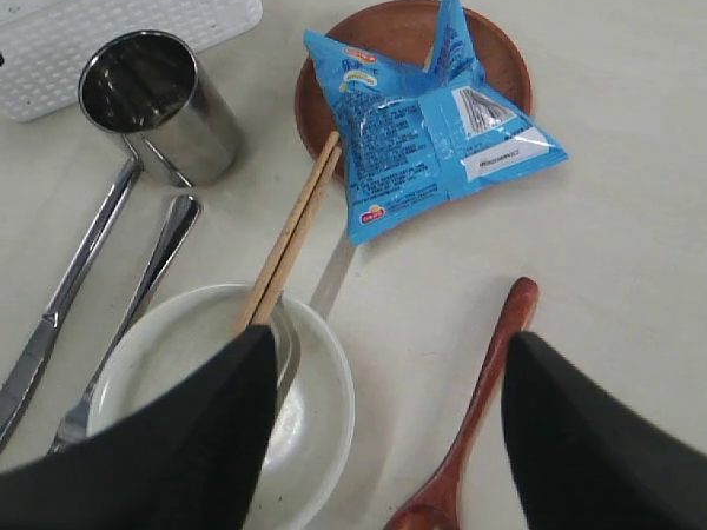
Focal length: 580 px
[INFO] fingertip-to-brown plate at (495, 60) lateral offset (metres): 0.080 to the right
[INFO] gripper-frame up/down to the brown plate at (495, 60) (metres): 0.041 up
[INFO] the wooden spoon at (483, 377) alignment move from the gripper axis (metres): 0.059 to the right; 0.117 down
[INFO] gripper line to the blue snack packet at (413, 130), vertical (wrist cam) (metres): 0.012 up
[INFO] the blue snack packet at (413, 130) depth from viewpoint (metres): 0.313
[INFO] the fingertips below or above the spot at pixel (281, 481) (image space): above
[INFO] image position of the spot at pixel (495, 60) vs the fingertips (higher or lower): higher
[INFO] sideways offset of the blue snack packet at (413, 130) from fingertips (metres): 0.021 to the right
